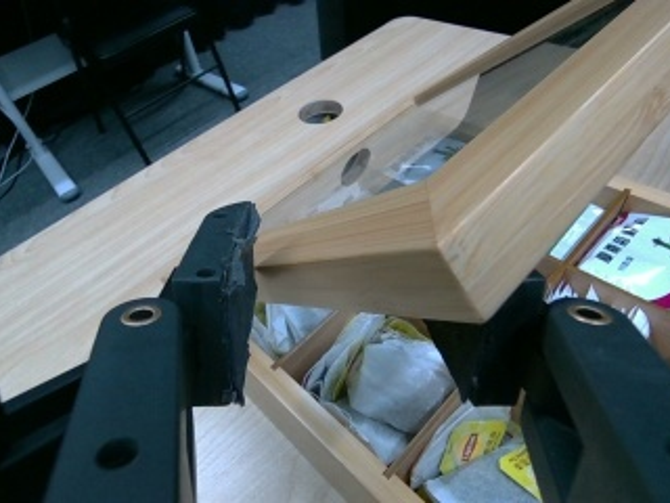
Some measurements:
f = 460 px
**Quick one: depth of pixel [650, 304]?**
217 mm

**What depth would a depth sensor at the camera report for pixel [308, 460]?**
251 mm

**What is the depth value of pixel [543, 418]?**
80 mm

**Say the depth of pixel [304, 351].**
222 mm

